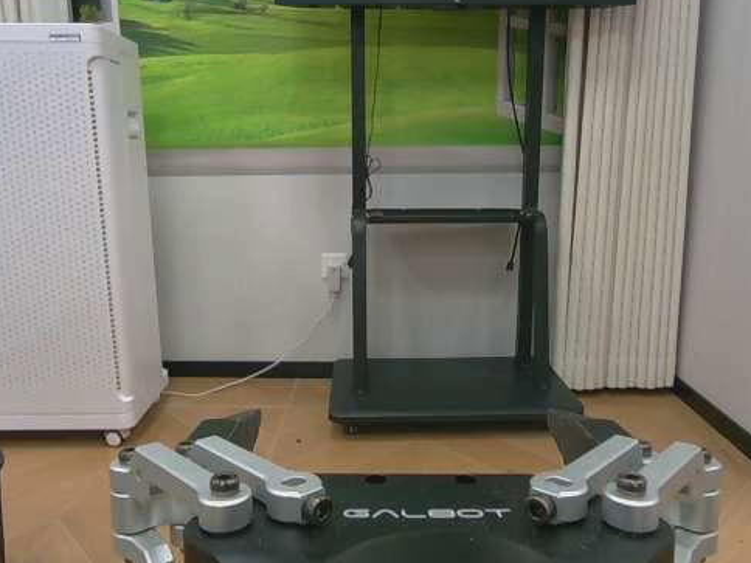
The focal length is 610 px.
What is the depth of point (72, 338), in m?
1.538
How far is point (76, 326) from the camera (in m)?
1.530
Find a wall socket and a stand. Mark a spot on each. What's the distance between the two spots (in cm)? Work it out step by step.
Wall socket: pixel (332, 261), depth ≈ 201.2 cm
Stand: pixel (447, 390), depth ≈ 179.8 cm
Offset in the image plane ≈ 52.7 cm
Depth offset = 201.2 − 179.8 = 21.4 cm
Total distance = √(offset in the image plane² + depth offset²) = √(52.7² + 21.4²) = 56.9 cm
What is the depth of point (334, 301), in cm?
205.1
